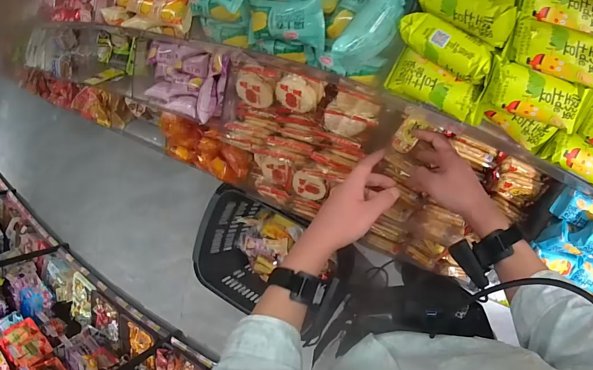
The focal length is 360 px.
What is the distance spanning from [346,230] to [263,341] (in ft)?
0.539

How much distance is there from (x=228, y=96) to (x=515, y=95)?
50.9cm

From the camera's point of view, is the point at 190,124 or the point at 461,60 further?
the point at 190,124

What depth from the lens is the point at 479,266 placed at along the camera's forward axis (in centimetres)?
40.0

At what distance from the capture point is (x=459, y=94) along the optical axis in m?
0.335

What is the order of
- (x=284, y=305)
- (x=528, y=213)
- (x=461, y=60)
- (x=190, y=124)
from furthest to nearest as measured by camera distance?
(x=190, y=124)
(x=528, y=213)
(x=284, y=305)
(x=461, y=60)

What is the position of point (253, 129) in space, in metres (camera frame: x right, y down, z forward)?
(-0.083, -0.103, 0.655)

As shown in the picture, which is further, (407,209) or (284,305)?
(407,209)

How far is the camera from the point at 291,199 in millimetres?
826

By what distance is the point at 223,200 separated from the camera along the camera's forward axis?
119.2 centimetres

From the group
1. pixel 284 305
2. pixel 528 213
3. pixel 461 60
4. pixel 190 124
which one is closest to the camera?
pixel 461 60

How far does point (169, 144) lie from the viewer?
962 millimetres

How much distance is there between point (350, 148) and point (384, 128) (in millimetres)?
90

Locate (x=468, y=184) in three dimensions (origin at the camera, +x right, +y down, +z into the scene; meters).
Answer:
(0.221, -0.005, 0.421)

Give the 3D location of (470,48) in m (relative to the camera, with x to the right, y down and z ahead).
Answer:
(0.152, -0.136, 0.289)

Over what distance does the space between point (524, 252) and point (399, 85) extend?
247 millimetres

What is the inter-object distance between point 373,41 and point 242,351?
35.0cm

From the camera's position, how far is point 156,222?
185.9cm

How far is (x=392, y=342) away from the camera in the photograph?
0.364 metres

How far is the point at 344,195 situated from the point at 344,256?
62.7cm

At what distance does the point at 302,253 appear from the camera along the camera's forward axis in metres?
0.413

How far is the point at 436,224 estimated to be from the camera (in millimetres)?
751
